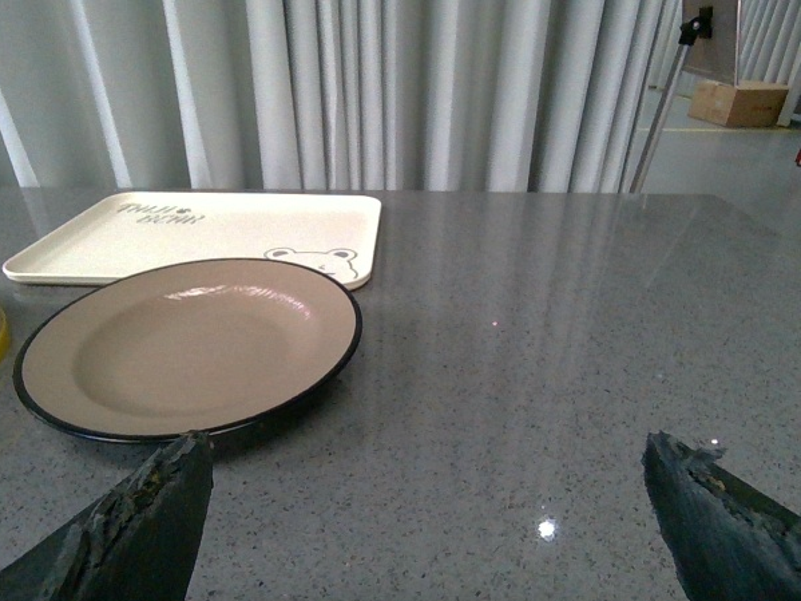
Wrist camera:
In the gripper's forward direction, the gap from the tips to the plate at (178, 348) measures 10 inches.
The side offset from the fingertips to the plate at (178, 348) works out to 6 inches to the left.
